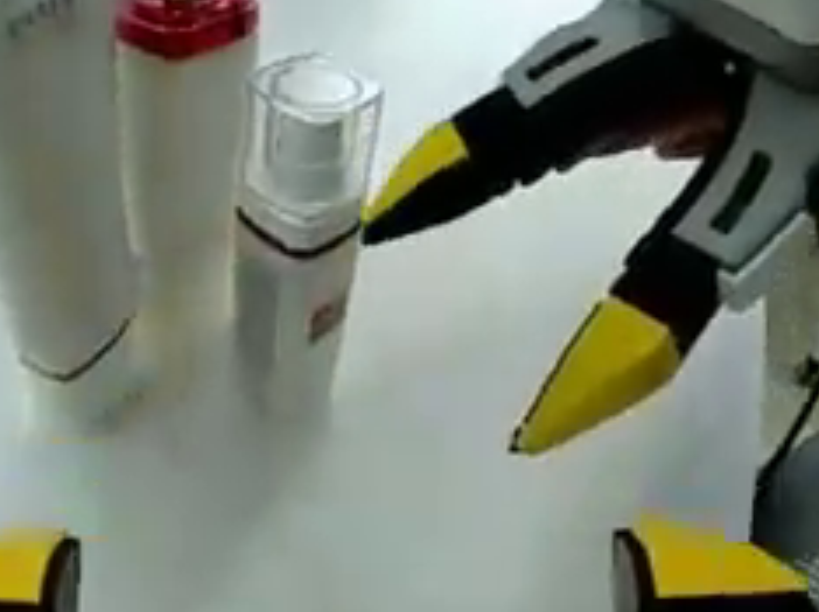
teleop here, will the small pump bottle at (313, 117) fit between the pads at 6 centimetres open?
Yes.
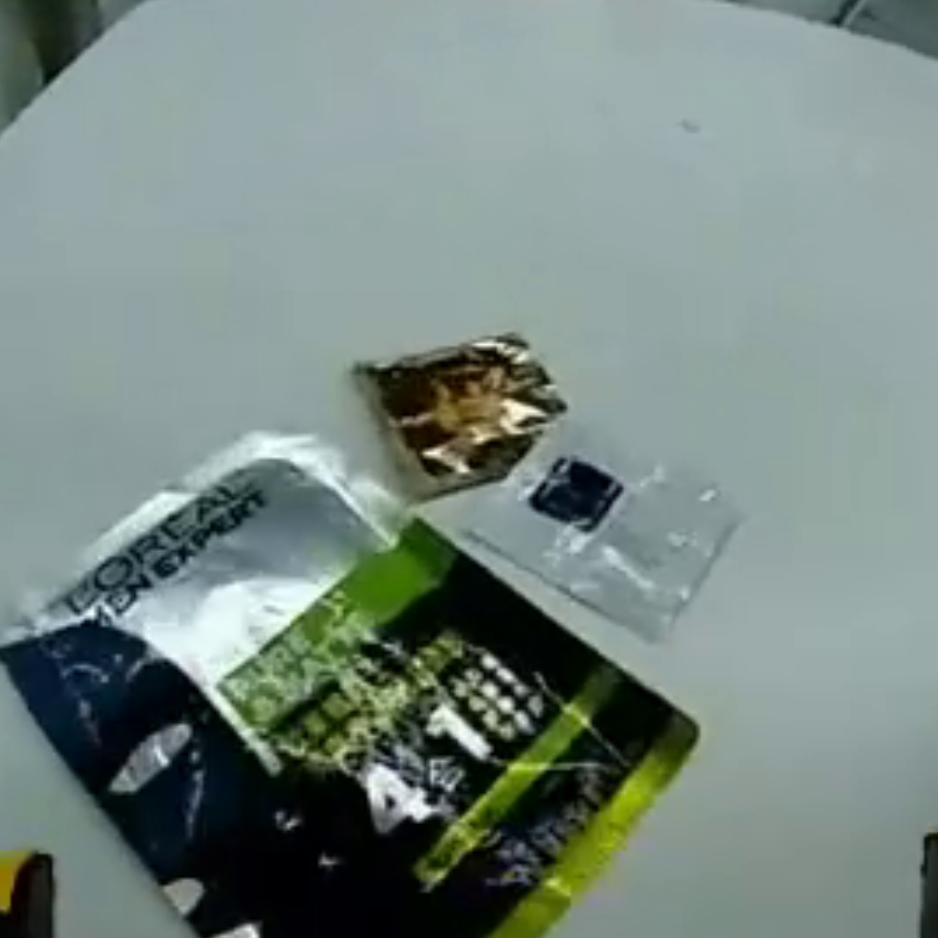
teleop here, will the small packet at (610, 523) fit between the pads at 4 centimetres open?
No.
